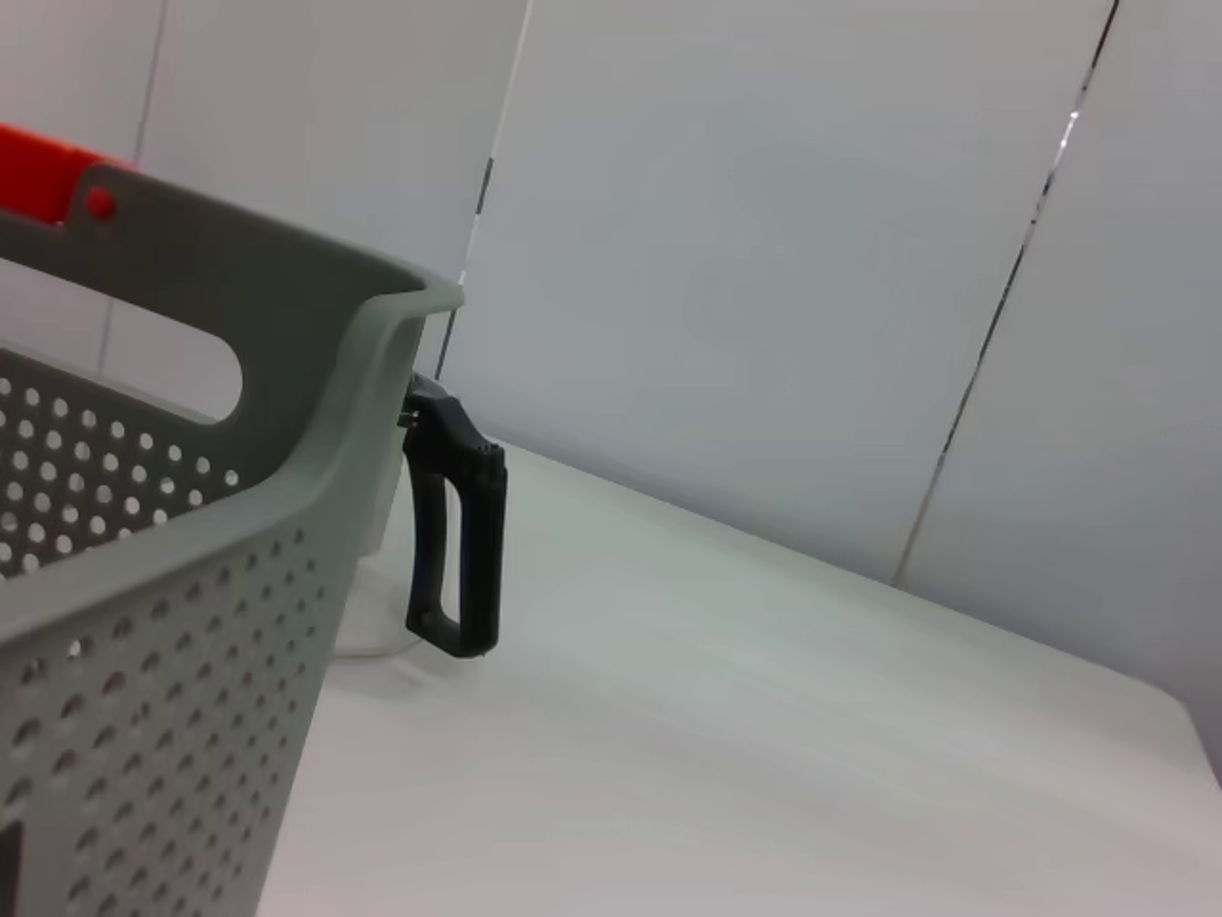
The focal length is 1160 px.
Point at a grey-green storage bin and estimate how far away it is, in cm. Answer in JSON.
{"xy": [163, 650], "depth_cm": 20.5}
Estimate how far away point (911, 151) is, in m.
0.816
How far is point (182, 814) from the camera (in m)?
0.240
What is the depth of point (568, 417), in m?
0.914
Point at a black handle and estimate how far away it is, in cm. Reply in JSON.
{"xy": [443, 444], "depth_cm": 47.7}
